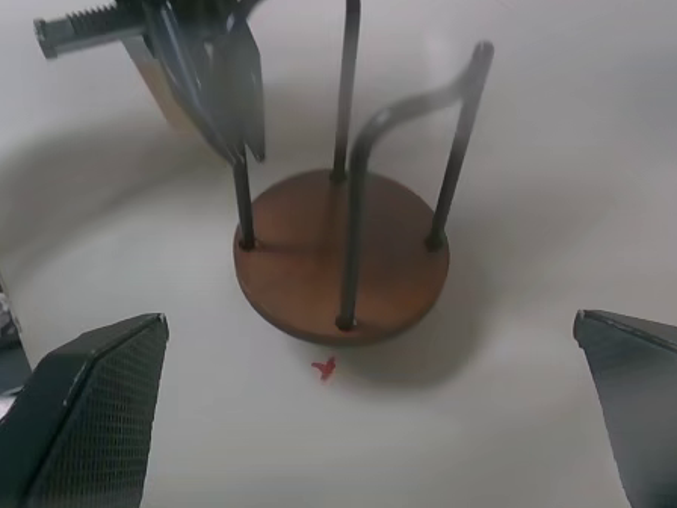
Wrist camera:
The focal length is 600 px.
Looking at the point at (40,286) and the point at (646,345), what sits nearer the lens is the point at (646,345).
The 3D distance between the point at (38,389) and the point at (40,378) comes to 2 millimeters.
In this image, the depth of the point at (644,375) is roughly 83 millimeters.
Taking depth into account, the point at (646,345) and the point at (644,375) are 4 millimeters apart.
The point at (83,340) has a depth from the camera of 82 millimeters.
The range offset of the point at (407,407) beyond the point at (38,389) is 213 millimeters.
